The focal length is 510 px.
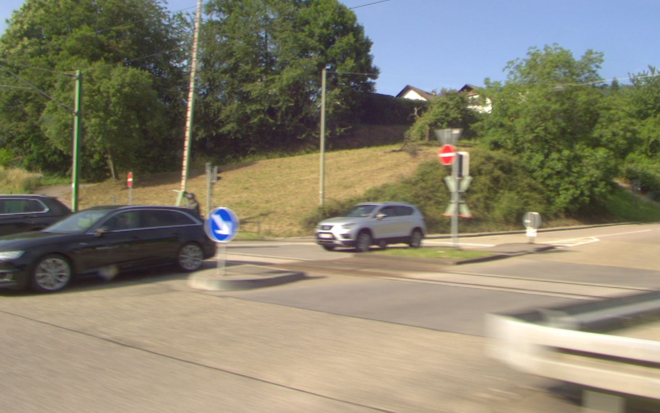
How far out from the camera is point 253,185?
3479cm

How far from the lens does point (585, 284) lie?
9.69m

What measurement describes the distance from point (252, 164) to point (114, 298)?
3349 cm

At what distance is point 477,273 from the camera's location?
1121 centimetres

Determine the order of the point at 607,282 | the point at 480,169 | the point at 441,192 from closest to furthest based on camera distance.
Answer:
the point at 607,282 < the point at 441,192 < the point at 480,169

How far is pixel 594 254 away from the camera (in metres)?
17.5

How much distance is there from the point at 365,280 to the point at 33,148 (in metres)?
45.5

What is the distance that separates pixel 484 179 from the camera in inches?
1400

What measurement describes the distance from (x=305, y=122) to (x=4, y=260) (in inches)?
1547

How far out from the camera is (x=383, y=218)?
16.6 m

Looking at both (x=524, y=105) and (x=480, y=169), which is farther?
(x=524, y=105)

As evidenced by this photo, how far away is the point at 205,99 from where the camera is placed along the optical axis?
46.6 metres

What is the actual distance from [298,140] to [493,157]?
59.9 ft

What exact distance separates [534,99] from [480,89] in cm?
738

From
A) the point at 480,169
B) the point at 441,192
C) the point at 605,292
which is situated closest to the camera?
the point at 605,292

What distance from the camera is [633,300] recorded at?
7923mm

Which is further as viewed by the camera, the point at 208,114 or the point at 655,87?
the point at 655,87

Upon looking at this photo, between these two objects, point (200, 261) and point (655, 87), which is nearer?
point (200, 261)

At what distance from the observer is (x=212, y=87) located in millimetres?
49864

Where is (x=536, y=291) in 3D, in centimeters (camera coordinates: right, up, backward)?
(354, -140, -859)

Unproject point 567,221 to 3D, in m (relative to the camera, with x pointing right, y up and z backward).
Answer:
(18.69, -1.14, -39.30)

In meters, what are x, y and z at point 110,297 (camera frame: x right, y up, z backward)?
(-3.45, -1.38, -8.42)

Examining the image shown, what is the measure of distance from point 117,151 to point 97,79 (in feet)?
19.0
